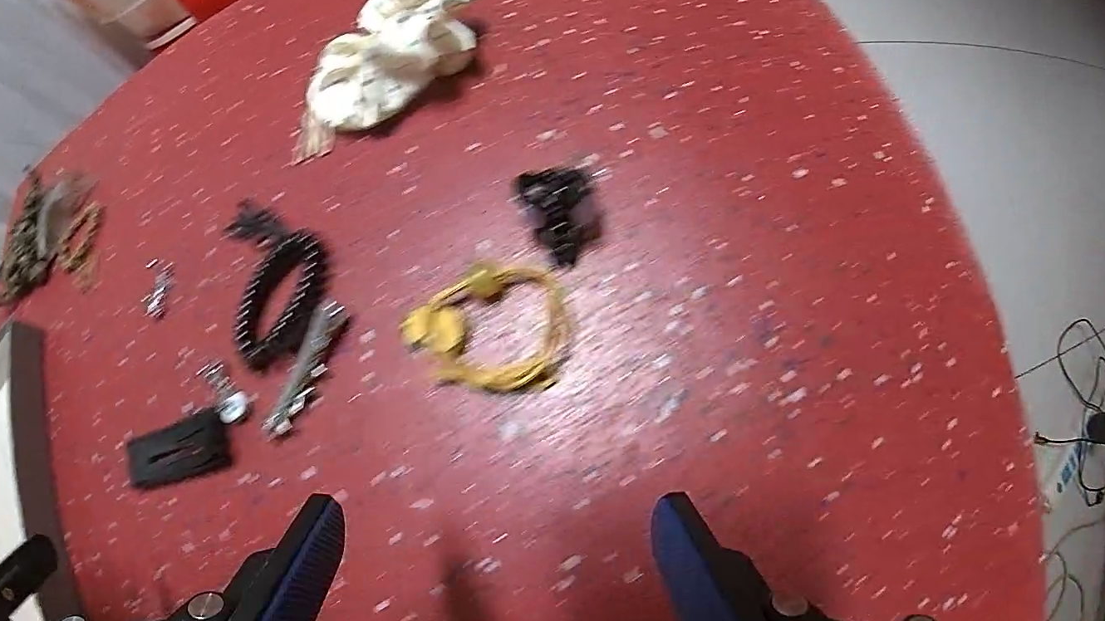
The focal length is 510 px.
<question>Does the silver clip at (326, 323) have to shift right or left so it's in the horizontal middle of the photo?</question>
<answer>right</answer>
<question>What horizontal direction, left or right, takes the silver clip at (326, 323) to the black hair clip at (557, 199) in this picture?</question>
<answer>right</answer>
<question>From this view, does the black hair clip at (557, 199) appear wider than 13 mm?</question>
<answer>yes</answer>
<question>Direction in the image for moving the silver clip at (326, 323) to the black hair clip at (557, 199)? Answer up or down.</question>
<answer>up</answer>
